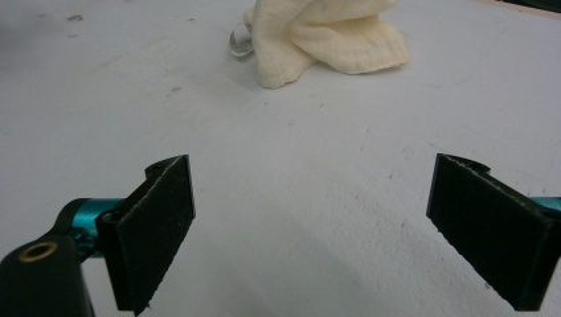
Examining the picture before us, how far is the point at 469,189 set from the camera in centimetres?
8.0

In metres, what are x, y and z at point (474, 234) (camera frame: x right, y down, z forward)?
(0.054, 0.021, 0.079)

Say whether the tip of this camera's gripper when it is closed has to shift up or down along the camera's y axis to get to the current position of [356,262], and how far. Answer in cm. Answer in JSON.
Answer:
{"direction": "down", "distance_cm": 4.5}

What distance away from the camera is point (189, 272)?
143 mm

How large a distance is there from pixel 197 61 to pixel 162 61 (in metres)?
0.04

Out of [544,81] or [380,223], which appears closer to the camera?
[380,223]

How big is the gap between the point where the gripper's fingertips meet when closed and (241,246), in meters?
0.06

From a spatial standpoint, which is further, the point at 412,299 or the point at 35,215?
the point at 35,215

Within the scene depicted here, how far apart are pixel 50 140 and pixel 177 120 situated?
0.310 feet

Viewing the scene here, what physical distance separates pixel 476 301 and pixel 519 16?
33.4 cm

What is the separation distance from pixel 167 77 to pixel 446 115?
23.6 cm

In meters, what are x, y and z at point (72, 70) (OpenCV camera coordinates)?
(-0.204, -0.086, 0.279)

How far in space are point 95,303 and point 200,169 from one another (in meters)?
0.09

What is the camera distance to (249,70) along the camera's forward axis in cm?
26.4

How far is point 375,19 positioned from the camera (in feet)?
0.85

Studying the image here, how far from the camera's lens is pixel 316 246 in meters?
0.15

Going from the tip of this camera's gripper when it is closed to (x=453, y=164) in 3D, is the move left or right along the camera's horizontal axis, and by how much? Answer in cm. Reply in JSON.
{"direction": "right", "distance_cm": 4.3}

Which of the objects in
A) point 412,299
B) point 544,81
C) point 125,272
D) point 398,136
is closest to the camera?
point 125,272

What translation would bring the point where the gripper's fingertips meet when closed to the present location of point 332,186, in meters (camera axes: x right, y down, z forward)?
(0.023, 0.011, 0.061)

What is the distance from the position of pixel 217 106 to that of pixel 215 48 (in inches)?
3.84

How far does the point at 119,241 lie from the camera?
0.201 feet

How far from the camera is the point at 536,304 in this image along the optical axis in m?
0.07

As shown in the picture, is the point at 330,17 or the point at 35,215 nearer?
the point at 35,215

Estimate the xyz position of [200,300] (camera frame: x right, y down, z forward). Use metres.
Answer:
(-0.037, 0.067, 0.134)

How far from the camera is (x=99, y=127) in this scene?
0.22 metres

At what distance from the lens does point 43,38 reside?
330 millimetres

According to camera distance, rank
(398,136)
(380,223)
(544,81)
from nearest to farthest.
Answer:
(380,223), (398,136), (544,81)
